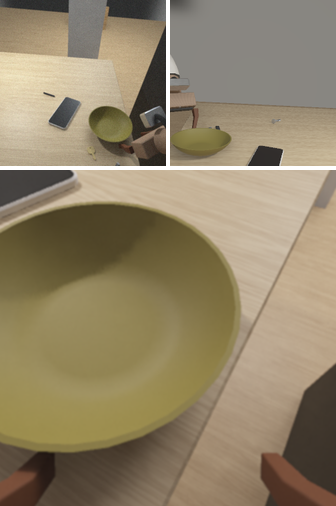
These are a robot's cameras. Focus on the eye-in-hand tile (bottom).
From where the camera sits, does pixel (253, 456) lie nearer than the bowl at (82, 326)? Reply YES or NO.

NO

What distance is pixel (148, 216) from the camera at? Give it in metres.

Looks like 0.195 m.

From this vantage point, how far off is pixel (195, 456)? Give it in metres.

Roughly 0.920 m.

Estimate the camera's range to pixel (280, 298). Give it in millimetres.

Pixel (280, 298) sits about 1279 mm away.

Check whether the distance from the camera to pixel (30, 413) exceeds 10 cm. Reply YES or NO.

YES

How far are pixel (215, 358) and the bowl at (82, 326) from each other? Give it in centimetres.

Somewhere around 8.7 cm.

